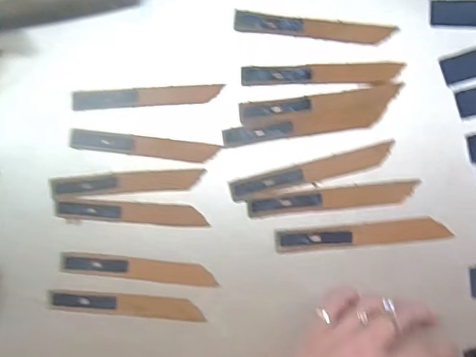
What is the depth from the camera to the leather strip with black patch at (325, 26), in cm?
35.4
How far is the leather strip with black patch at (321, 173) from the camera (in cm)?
34.1
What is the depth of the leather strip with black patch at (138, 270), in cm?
35.3
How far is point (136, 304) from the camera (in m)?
0.349
